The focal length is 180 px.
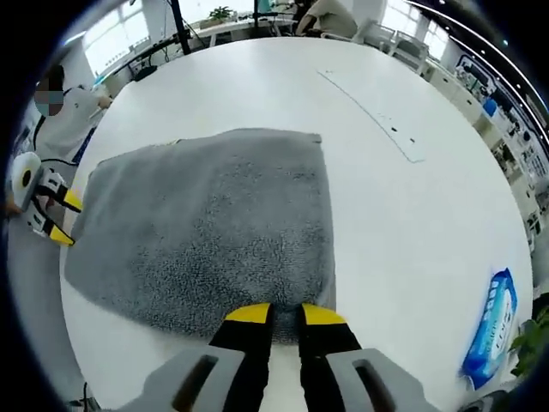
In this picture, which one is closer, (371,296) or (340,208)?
(371,296)

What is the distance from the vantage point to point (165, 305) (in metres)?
0.103

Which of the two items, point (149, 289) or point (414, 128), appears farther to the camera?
point (414, 128)

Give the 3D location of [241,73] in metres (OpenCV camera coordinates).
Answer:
(-0.078, -0.283, 0.261)

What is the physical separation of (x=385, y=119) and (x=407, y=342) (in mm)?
290

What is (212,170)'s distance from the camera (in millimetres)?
146

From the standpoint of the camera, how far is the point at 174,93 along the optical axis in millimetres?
240

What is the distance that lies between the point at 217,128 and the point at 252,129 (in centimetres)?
5.2

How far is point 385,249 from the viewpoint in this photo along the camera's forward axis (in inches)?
5.50

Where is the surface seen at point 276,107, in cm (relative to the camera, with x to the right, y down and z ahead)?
(-0.7, -14.8, 20.8)

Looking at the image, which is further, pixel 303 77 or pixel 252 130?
pixel 303 77

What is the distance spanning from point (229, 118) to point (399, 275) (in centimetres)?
25.4

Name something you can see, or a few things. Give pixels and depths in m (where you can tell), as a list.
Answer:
- person (69, 112)
- table (386, 215): 0.152 m
- blue packet (487, 326)
- towel (206, 232): 0.124 m

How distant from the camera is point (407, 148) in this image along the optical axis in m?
0.193

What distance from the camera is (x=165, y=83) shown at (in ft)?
0.890

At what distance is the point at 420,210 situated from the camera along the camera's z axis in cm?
15.6

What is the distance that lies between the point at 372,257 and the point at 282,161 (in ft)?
0.366

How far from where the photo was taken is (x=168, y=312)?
0.334 feet
